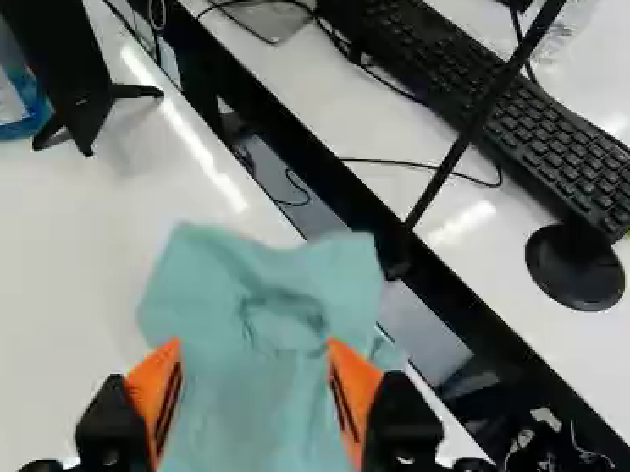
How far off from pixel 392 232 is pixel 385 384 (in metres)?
0.295

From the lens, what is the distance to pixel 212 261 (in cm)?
34.8

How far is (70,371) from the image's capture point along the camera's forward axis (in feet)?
0.987

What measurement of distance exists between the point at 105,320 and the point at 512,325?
1.170ft

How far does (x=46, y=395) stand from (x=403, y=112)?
459 mm

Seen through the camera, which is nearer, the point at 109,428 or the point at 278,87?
the point at 109,428

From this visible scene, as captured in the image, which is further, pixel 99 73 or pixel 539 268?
pixel 539 268

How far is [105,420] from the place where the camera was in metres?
0.109

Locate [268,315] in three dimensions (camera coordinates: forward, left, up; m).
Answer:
(0.329, 0.039, -0.066)

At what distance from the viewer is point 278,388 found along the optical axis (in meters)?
0.295

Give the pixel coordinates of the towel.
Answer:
[266, 454]

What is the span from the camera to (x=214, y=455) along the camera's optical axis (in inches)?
10.70

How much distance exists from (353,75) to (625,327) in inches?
14.83

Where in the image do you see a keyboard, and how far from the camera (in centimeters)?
(530, 132), 46.3 centimeters

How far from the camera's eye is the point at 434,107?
0.486 metres

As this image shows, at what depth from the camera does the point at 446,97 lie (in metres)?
0.473

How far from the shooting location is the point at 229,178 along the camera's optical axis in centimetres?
42.6

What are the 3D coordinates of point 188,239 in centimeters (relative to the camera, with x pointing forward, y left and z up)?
(35.9, 11.5, -0.3)

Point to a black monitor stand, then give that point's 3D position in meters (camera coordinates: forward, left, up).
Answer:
(78, 98), at (0.337, 0.203, 0.118)

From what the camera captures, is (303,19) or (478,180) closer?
(478,180)
